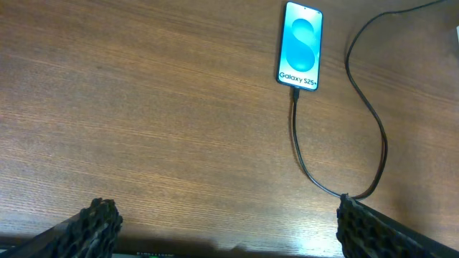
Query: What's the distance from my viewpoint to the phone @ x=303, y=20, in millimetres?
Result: In this image, the depth of the phone is roughly 415 mm.
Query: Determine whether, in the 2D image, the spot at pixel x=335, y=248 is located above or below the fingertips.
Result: In the 2D image, the spot at pixel x=335, y=248 is below the fingertips.
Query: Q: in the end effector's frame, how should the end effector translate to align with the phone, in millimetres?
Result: The horizontal and vertical correction to target the phone is 132 mm right and 65 mm up.
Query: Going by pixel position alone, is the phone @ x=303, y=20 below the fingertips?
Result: No.
